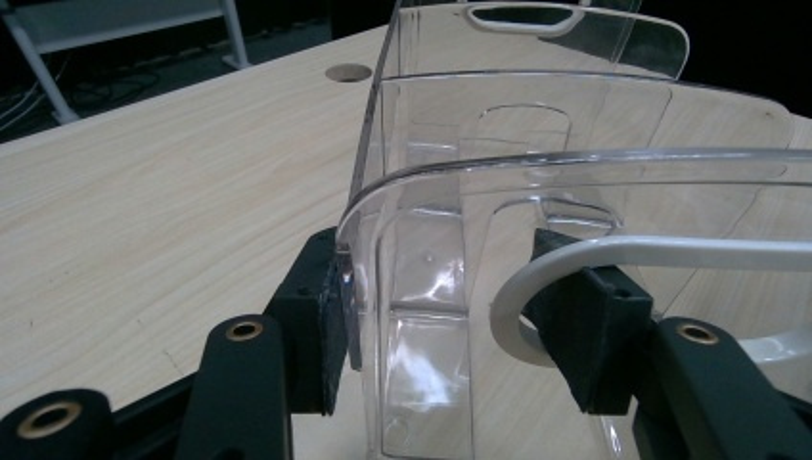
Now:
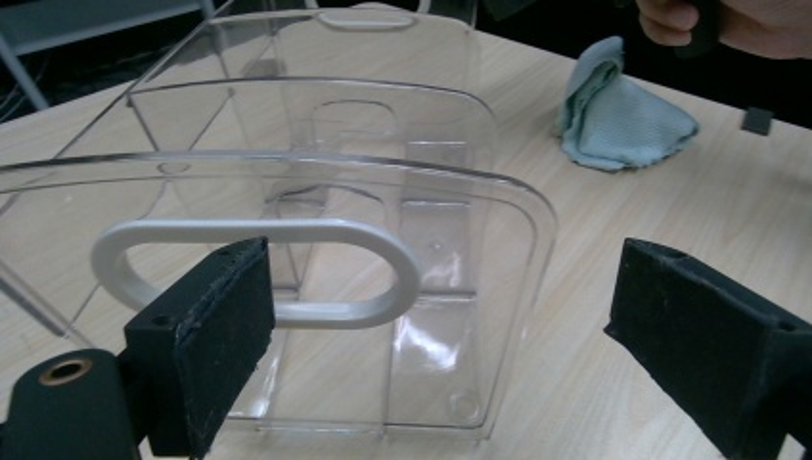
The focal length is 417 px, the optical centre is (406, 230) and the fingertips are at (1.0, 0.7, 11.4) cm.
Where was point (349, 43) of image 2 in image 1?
[497, 46]
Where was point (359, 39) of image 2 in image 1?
[507, 42]
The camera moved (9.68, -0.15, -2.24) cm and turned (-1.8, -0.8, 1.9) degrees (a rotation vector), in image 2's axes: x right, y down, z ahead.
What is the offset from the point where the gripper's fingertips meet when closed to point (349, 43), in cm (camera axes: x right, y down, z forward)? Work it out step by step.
Match in image 1: (497, 46)
Lens distortion: small
Corrected for the turn = (497, 46) rotated by (1.8, 0.8, -1.9) degrees = (498, 26)
Disparity in x = 498 - 349 = 149 px
Pixels from centre = 498 - 406 = 92 px
Depth = (focal length * move right - pixels from centre * move ahead) / disparity = (417 * 9.68 - 92 * (-2.24)) / 149 = (4036.56 - (-206.08)) / 149 = 4242.64 / 149 = 28.5 cm
Right of the camera = (x - centre x) * depth / focal length = (349 - 406) * 28.5 / 417 = -3.9 cm
Down from the camera = (y - centre y) * depth / focal length = (43 - 230) * 28.5 / 417 = -12.8 cm
Offset = (right, down, depth) - fingertips = (-3.9, -12.8, 28.5) - (1.0, 0.7, 11.4) = (-4.9, -13.5, 17.1) cm
If I closed now, would that point be between the fingertips? no
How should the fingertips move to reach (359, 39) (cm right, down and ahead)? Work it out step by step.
Match in image 1: (507, 42)
Lens distortion: small
Corrected for the turn = (507, 42) rotated by (1.8, 0.8, -1.9) degrees = (508, 22)
Disparity in x = 508 - 359 = 149 px
Pixels from centre = 508 - 406 = 102 px
Depth = (focal length * move right - pixels from centre * move ahead) / disparity = (417 * 9.68 - 102 * (-2.24)) / 149 = (4036.56 - (-228.48)) / 149 = 4265.04 / 149 = 28.6 cm
Right of the camera = (x - centre x) * depth / focal length = (359 - 406) * 28.6 / 417 = -3.2 cm
Down from the camera = (y - centre y) * depth / focal length = (39 - 230) * 28.6 / 417 = -13.1 cm
Offset = (right, down, depth) - fingertips = (-3.2, -13.1, 28.6) - (1.0, 0.7, 11.4) = (-4.2, -13.8, 17.2) cm
If I closed now, would that point be between the fingertips? no
